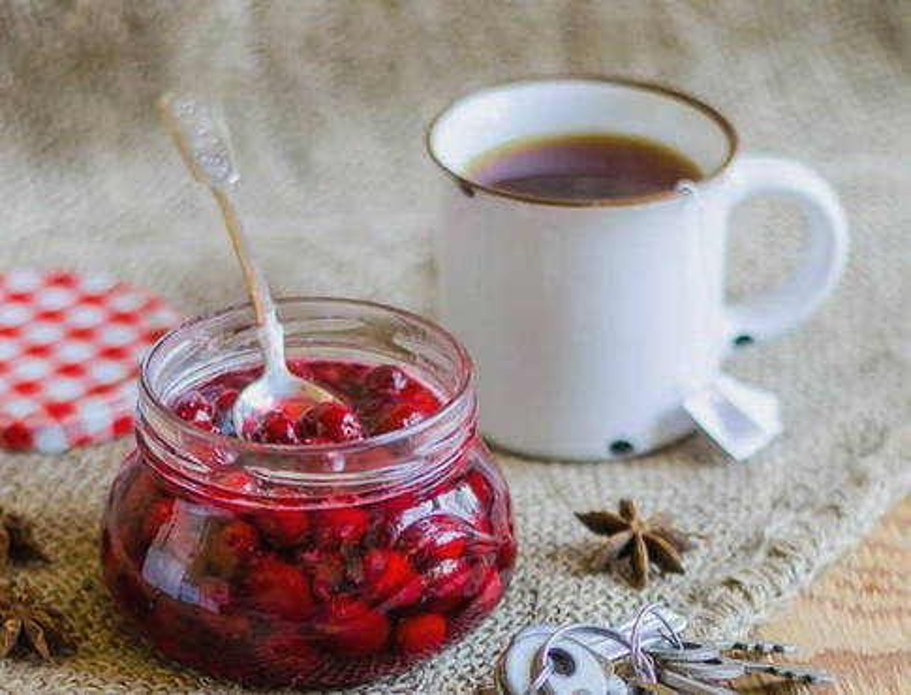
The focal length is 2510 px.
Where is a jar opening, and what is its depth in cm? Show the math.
Location: (307, 342)
Endpoints: (141, 395), (468, 387)
Apparent size = sqrt((468 - 141)^2 + (395 - 387)^2) = 327 px
Actual size: about 7.7 cm
Distance from the camera = focal length * actual size / apparent size = 2510 * 7.7 / 327 = 59.1 cm
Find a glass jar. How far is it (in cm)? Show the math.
Location: (308, 513)
Endpoints: (102, 540), (504, 487)
Apparent size = sqrt((504 - 102)^2 + (540 - 487)^2) = 405 px
Actual size: about 9.0 cm
Distance from the camera = focal length * actual size / apparent size = 2510 * 9.0 / 405 = 55.8 cm
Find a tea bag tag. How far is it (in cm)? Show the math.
Location: (735, 416)
Endpoints: (688, 397), (778, 434)
Apparent size = sqrt((778 - 688)^2 + (434 - 397)^2) = 97 px
Actual size: about 2.6 cm
Distance from the camera = focal length * actual size / apparent size = 2510 * 2.6 / 97 = 67.3 cm
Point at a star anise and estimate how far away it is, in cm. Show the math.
Location: (637, 541)
Endpoints: (577, 517), (680, 555)
Apparent size = sqrt((680 - 577)^2 + (555 - 517)^2) = 110 px
Actual size: about 2.7 cm
Distance from the camera = focal length * actual size / apparent size = 2510 * 2.7 / 110 = 61.6 cm
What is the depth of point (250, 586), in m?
0.547
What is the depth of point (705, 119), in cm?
67.3
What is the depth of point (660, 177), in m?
0.669
